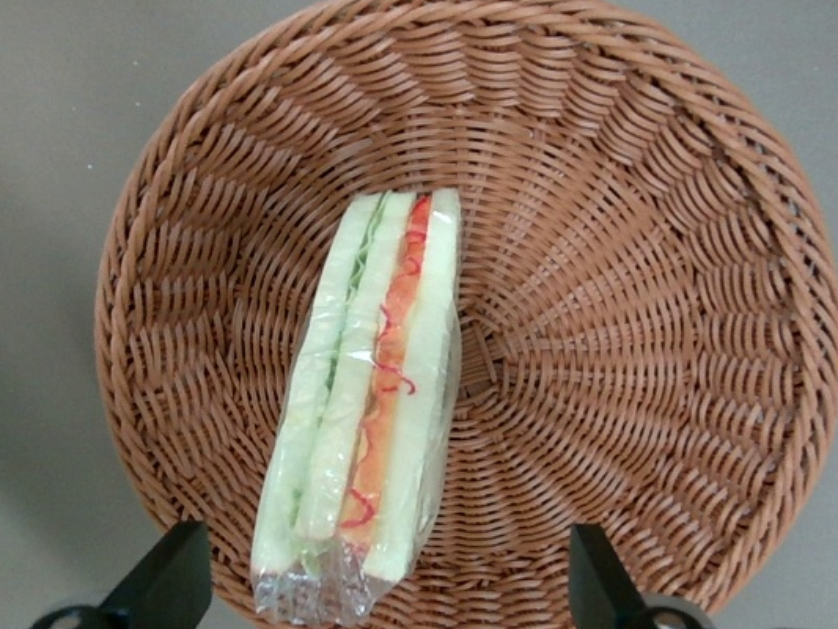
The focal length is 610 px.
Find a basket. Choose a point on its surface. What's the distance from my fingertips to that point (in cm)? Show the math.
Where the fingertips would meet: at (394, 532), depth ≈ 16.3 cm
Basket: at (656, 264), depth ≈ 26.0 cm
Forward = object depth - fingertip depth = 26.0 - 16.3 = 9.7 cm
Right of the fingertips ≈ 10.5 cm
Down from the fingertips ≈ -8.3 cm
Distance = √(forward² + right² + down²) = √(9.7² + 10.5² + (-8.3)²) = 16.5 cm
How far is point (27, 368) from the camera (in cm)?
31.3
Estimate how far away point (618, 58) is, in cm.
21.0
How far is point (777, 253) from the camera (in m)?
0.220
